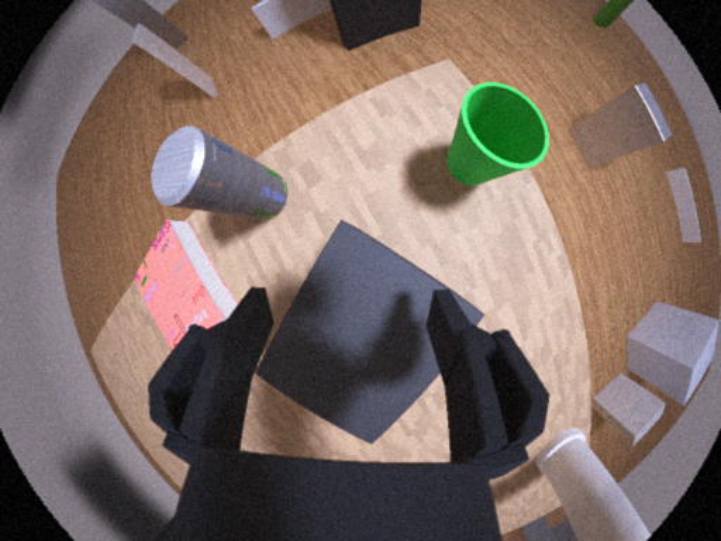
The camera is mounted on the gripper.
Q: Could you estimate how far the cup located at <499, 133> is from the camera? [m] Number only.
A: 0.164
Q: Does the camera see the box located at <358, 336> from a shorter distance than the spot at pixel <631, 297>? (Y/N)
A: Y.
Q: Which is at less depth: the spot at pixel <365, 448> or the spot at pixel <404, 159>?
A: spot at pixel <404, 159>
